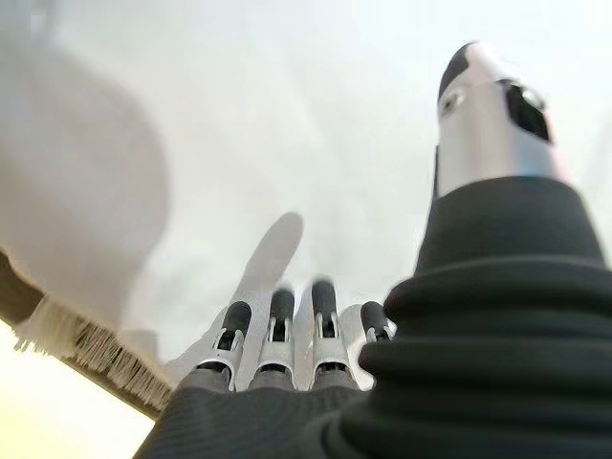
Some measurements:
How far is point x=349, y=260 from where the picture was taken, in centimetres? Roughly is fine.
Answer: 16 centimetres.
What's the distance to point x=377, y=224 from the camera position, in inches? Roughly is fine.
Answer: 6 inches.
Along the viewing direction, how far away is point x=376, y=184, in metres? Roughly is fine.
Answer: 0.16 metres.
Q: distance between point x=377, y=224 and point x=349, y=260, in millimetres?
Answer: 25 millimetres.
